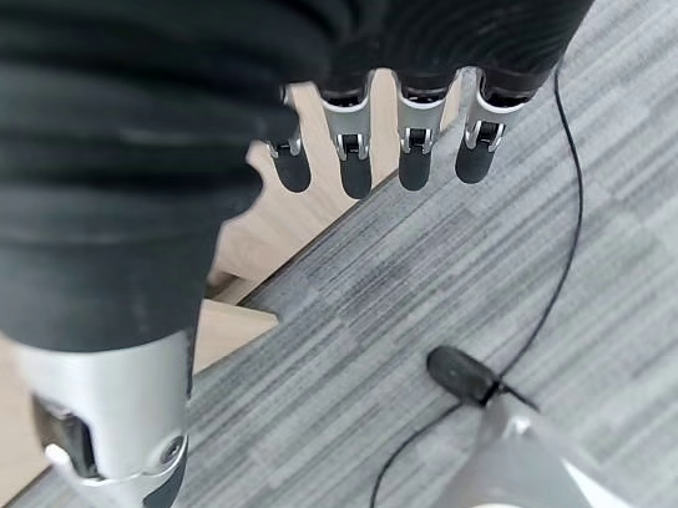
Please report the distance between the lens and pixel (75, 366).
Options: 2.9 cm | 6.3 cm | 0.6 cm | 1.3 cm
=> 6.3 cm
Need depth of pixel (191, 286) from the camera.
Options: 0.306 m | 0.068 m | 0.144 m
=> 0.068 m
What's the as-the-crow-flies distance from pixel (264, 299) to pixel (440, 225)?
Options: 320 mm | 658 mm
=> 320 mm
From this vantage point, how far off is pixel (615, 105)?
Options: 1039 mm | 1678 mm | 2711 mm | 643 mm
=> 643 mm
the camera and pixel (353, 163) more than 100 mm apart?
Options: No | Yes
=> Yes
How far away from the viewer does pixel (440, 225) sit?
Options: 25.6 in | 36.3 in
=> 25.6 in
